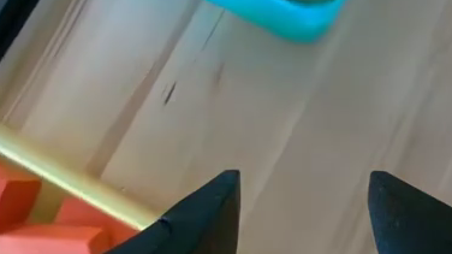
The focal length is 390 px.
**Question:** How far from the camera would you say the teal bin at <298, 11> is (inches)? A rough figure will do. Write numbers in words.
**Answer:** Seven inches

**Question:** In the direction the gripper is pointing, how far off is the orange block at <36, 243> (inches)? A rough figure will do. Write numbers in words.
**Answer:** Three inches

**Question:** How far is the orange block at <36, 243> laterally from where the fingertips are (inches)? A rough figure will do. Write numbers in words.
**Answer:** Left: five inches

